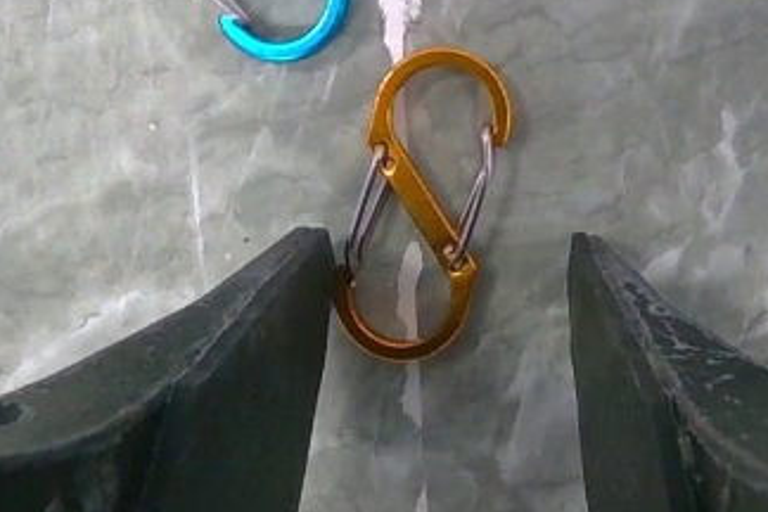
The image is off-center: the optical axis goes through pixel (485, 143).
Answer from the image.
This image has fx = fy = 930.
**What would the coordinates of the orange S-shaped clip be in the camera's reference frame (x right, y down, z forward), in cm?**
[-1.6, 0.5, 15.3]

